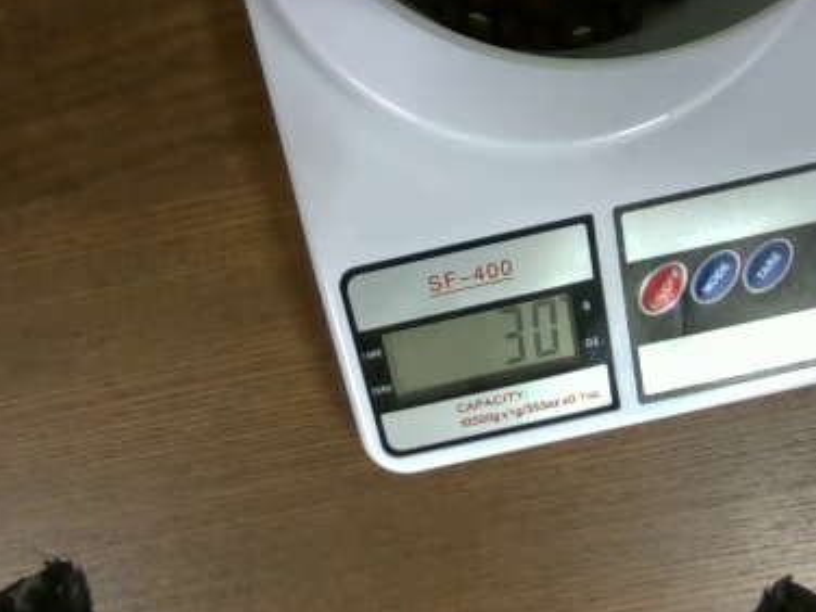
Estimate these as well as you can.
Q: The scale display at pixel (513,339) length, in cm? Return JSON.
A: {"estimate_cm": 5.2}
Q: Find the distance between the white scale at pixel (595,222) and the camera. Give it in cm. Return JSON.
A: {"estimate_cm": 18.4}
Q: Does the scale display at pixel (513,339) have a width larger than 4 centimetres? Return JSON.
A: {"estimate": false}
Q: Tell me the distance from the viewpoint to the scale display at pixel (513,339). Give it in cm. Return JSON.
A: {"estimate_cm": 19.4}
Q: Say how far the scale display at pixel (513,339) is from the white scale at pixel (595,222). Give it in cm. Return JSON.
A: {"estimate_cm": 3.8}
